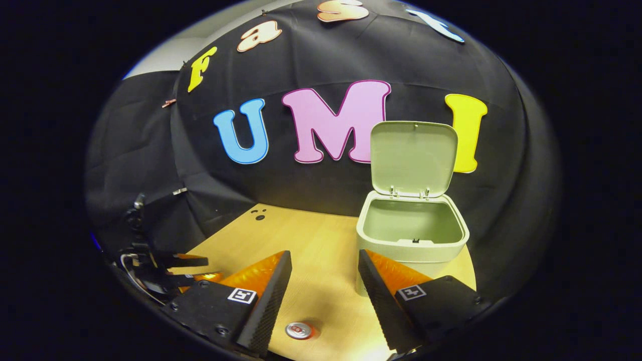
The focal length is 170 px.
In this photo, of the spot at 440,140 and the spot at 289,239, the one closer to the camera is the spot at 440,140.
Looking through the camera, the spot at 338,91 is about 0.40 metres away.
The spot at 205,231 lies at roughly 0.75 metres from the camera.
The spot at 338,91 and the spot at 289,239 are 0.63 metres apart.
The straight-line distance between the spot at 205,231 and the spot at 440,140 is 1.14 metres.
